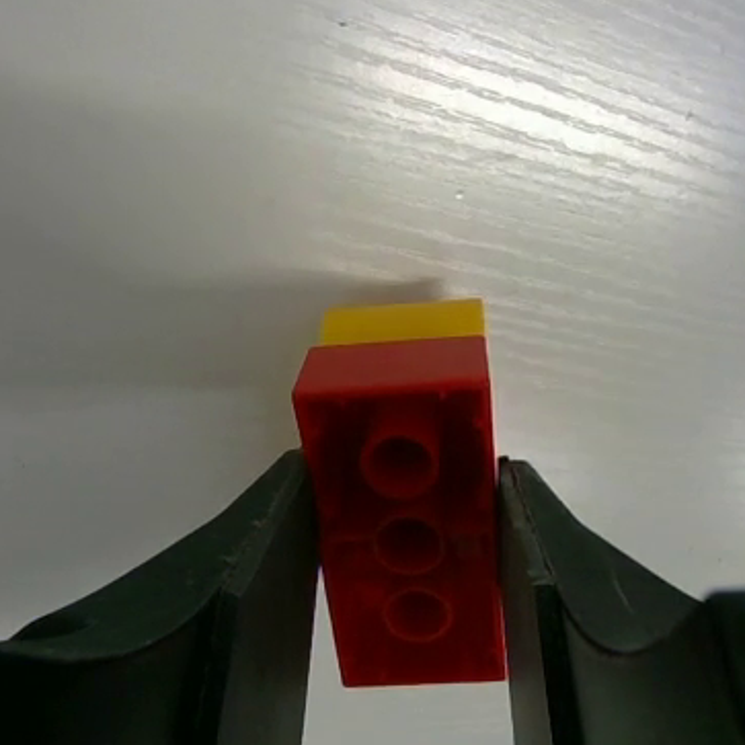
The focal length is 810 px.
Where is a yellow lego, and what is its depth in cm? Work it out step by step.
Pixel: (432, 319)
Edges: (320, 327), (484, 316)
Size in pixels = √((484 − 320)² + (327 − 316)²) = 164 px
Real size ≈ 3.1 cm
Depth = focal length × real size / size in pixels = 810 × 3.1 / 164 = 15.3 cm
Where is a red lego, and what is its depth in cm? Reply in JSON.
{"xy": [395, 421], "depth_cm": 12.9}
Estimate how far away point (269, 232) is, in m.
0.15
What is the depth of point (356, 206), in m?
0.16
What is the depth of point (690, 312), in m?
0.19
